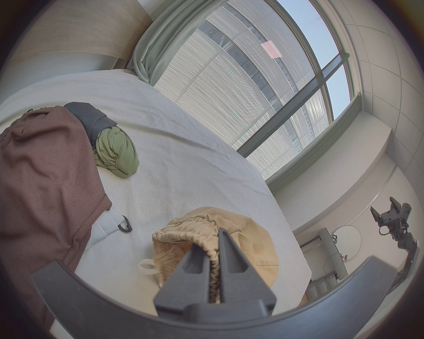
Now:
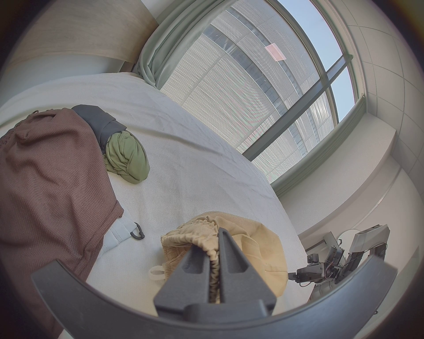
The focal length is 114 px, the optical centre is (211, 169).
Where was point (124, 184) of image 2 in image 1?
[113, 178]
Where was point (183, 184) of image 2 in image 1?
[173, 179]
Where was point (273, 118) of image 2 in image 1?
[268, 115]
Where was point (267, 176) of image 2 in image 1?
[262, 172]
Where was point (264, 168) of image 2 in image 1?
[259, 165]
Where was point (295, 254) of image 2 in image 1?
[289, 250]
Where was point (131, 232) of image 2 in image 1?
[119, 225]
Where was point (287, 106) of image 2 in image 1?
[283, 103]
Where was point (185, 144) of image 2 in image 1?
[176, 140]
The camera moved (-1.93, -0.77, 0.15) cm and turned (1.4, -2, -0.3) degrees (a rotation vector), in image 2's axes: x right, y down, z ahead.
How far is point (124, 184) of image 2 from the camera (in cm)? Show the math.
In image 1: (113, 178)
Lens distortion: too large to triangulate
Depth by eye ≈ 20.3 cm
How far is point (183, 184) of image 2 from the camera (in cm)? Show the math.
In image 1: (173, 179)
Lens distortion: small
Corrected for the turn = (173, 179) rotated by (-1.4, 2, 0.3) degrees = (177, 182)
Parallax in x = 177 − 183 = -6 px, too small to triangulate
Depth by eye ≈ 32.7 cm
